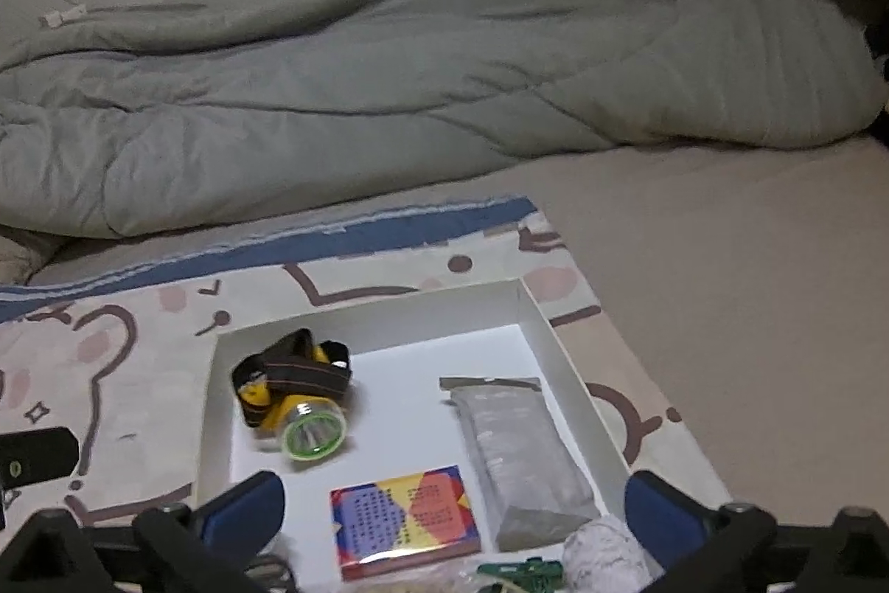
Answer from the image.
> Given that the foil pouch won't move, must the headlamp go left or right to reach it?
right
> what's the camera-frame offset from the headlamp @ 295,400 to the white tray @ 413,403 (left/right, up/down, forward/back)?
right by 79 millimetres / down by 8 millimetres / forward by 63 millimetres
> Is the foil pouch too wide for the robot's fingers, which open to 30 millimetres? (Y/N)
Y
